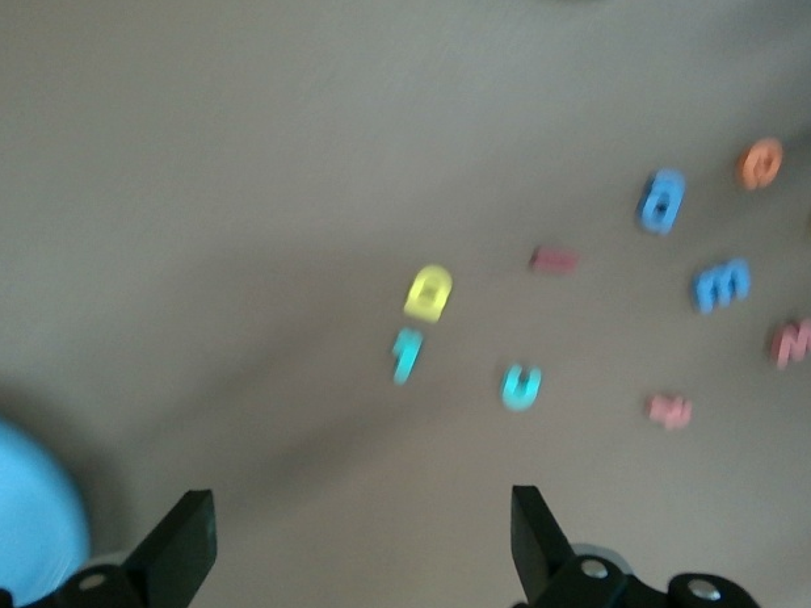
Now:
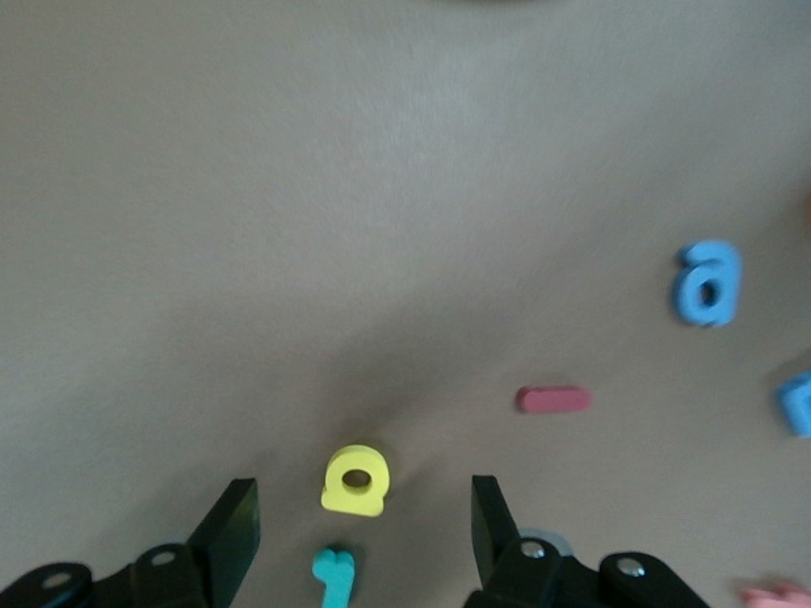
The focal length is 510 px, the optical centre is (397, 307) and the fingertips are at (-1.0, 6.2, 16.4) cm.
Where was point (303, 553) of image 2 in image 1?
[387, 339]
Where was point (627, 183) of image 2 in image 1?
[622, 129]
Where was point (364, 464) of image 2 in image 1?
[434, 284]
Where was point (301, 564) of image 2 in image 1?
[383, 346]
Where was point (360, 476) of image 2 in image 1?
[430, 289]
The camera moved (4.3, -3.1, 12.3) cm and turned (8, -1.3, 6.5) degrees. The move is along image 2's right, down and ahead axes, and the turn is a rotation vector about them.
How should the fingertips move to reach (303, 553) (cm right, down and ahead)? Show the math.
Match in image 1: (387, 339)
Lens distortion: small
Corrected for the turn = (387, 339) rotated by (-8, 1.3, -6.5) degrees = (406, 412)
Shift in y = 412 − 553 = -141 px
Pixels from centre = 412 − 307 = 105 px
Depth = (focal length × move down − pixels from centre × move ahead) ÷ shift = (510 × (-3.1) − 105 × 12.3) ÷ (-141) = (-1581 − 1291.5) ÷ (-141) = -2872.5 ÷ (-141) = 20.4 cm
Right of the camera = (x − centre x) × depth ÷ focal length = (303 − 397) × 20.4 ÷ 510 = -3.8 cm
Down from the camera = (y − centre y) × depth ÷ focal length = (553 − 307) × 20.4 ÷ 510 = 9.8 cm
Offset = (right, down, depth) − fingertips = (-3.8, 9.8, 20.4) − (-1.0, 6.2, 16.4) = (-2.8, 3.6, 4.0) cm
If I closed now, would that point be between the fingertips? no
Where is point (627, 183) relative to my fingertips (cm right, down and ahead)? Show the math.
Match in image 1: (622, 129)
Lens distortion: small, but there's too little parallax to triangulate reliably
Depth ≈ 20.7 cm
Right of the camera = (x − centre x) × depth ÷ focal length = (627 − 397) × 20.7 ÷ 510 = 9.3 cm
Down from the camera = (y − centre y) × depth ÷ focal length = (183 − 307) × 20.7 ÷ 510 = -5.0 cm
Offset = (right, down, depth) − fingertips = (9.3, -5.0, 20.7) − (-1.0, 6.2, 16.4) = (10.3, -11.2, 4.3) cm
If I closed now, would that point be between the fingertips? no
